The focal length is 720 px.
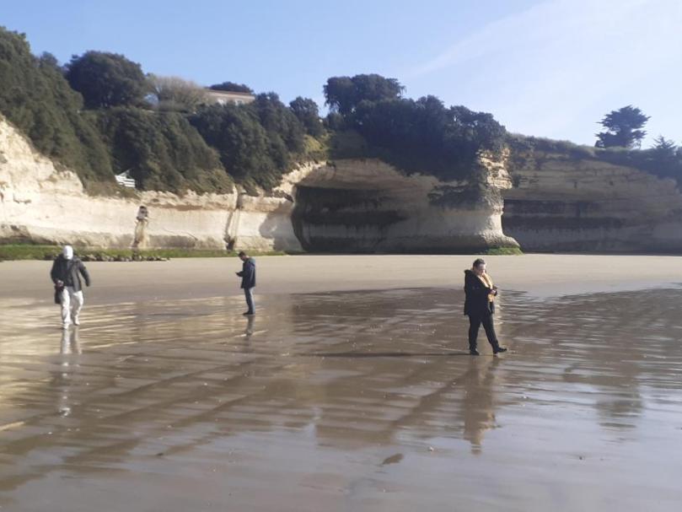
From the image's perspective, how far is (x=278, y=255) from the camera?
4401 cm

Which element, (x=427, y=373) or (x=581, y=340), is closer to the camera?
(x=427, y=373)

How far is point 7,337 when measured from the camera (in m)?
10.4

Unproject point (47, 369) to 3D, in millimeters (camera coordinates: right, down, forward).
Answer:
(-3276, 1261, 7982)

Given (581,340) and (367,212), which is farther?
(367,212)

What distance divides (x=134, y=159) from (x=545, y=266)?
2320 cm

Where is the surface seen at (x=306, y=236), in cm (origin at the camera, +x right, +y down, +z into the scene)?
(-261, -146, 5429)

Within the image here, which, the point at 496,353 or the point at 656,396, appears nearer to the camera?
the point at 656,396

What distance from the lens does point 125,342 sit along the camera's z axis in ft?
33.6

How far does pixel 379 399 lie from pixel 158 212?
114 feet

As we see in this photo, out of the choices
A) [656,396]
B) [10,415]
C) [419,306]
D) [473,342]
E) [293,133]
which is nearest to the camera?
[10,415]

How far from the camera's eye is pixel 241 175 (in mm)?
47287

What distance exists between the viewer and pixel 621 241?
215 feet

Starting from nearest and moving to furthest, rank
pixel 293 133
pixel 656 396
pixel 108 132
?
pixel 656 396 → pixel 108 132 → pixel 293 133

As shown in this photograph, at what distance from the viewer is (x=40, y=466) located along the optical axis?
4.49 metres

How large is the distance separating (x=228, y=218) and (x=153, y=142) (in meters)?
6.52

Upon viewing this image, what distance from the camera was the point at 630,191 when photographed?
2490 inches

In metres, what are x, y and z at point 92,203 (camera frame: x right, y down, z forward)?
(-12.38, -2.60, 35.63)

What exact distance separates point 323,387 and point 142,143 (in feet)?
120

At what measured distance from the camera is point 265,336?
1130 centimetres

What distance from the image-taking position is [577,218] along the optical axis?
66568mm

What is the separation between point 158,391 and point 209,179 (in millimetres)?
38142

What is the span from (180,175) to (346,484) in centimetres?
3942
